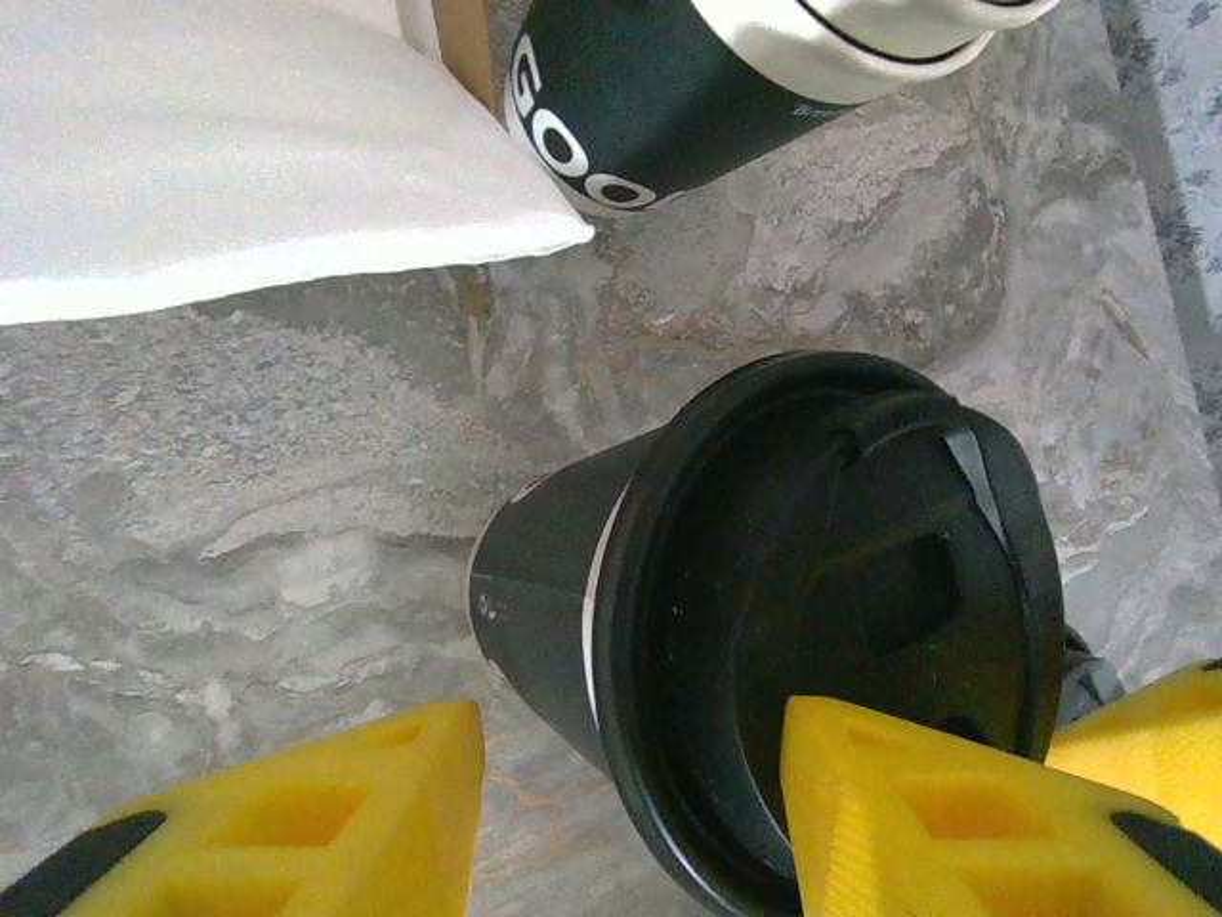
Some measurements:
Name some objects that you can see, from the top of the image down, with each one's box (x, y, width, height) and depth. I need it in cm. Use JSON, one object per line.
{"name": "white pillow", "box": [0, 0, 592, 325], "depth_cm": 11.0}
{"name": "brown cardboard piece", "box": [428, 0, 68, 113], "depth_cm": 16.0}
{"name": "black coffee cup", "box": [504, 0, 552, 216], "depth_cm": 16.9}
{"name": "black coffee cup", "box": [468, 353, 597, 562], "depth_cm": 9.6}

